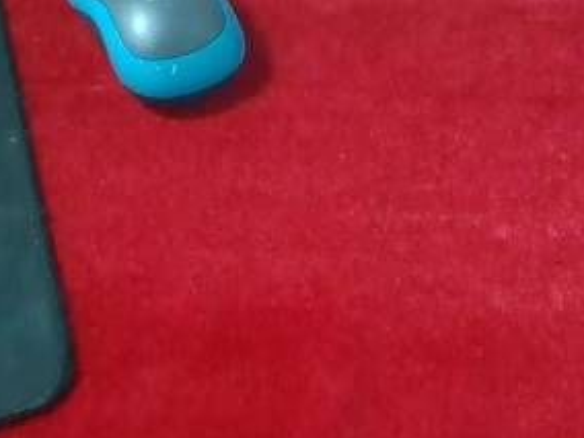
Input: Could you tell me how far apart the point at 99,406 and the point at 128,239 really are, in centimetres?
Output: 6.6
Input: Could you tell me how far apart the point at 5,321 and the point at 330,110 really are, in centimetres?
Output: 14.1
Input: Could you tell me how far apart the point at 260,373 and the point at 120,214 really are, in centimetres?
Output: 8.5
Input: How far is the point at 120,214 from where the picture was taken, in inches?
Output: 17.4
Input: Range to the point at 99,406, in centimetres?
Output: 39.5
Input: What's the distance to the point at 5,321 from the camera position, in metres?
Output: 0.415
